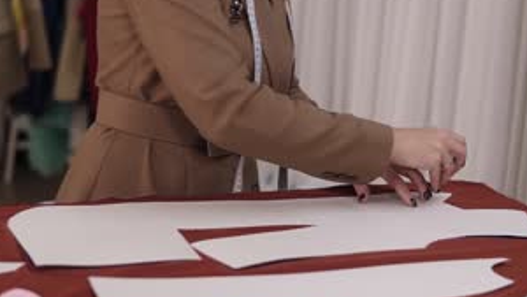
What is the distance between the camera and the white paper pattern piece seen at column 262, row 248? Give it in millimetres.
Approx. 2514 mm.
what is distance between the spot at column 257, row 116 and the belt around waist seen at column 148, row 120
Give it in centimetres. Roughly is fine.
Approx. 41 cm.
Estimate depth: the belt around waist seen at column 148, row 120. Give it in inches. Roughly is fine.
Approx. 120 in.
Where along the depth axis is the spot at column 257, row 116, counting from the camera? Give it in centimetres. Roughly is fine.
Approx. 274 cm.
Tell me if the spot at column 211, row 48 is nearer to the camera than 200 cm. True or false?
False.
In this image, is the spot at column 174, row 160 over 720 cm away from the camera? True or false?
False.
